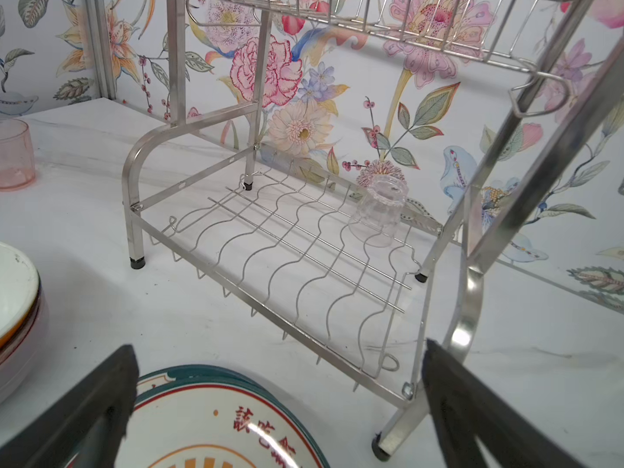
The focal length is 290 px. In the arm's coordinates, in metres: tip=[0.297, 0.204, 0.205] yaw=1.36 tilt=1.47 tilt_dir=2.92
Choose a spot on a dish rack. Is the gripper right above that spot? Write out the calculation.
Dish rack: at (277, 218)
Where the gripper would land: below the picture
Gap right in the picture ~ 0.037 m
Gap up in the picture ~ 0.330 m
Picture right, in the arm's axes = (cos(yaw), sin(yaw)) = (cos(1.36), sin(1.36)) = (0.209, 0.978)
Picture up, in the arm's axes = (-sin(yaw), cos(yaw)) = (-0.978, 0.209)
Move = gap right * picture right + gap up * picture up = 0.037 * (0.209, 0.978) + 0.330 * (-0.978, 0.209) = (-0.315, 0.105) m
Goal = tip + move = (0.297, 0.204) + (-0.315, 0.105) = (-0.018, 0.309) m
Distance to move = sqrt((-0.315)**2 + 0.105**2) = 0.332 m
Lined up (within 0.02 m)? 0.332 >= 0.02, so no
